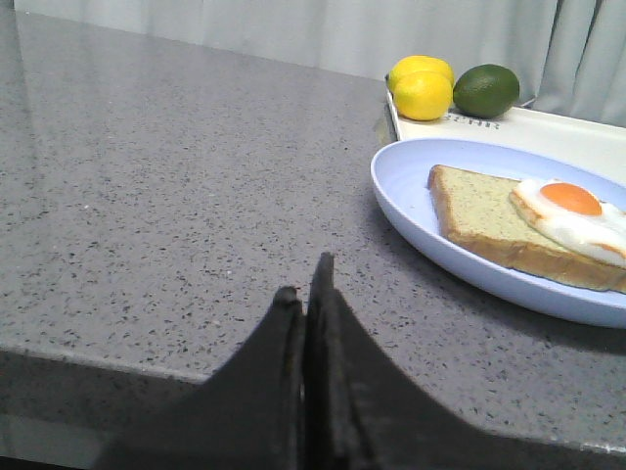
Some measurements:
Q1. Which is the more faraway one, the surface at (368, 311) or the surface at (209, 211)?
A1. The surface at (209, 211)

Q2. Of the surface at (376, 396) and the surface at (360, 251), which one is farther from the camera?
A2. The surface at (360, 251)

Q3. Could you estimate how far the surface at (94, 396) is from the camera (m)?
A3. 0.185 m

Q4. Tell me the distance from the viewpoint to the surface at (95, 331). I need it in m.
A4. 0.196 m

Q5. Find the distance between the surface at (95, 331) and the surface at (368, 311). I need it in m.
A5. 0.122 m

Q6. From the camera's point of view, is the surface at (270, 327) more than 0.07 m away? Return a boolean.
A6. True

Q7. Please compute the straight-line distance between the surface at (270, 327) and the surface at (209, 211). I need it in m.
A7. 0.213 m

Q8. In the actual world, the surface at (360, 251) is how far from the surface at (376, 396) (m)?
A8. 0.217 m

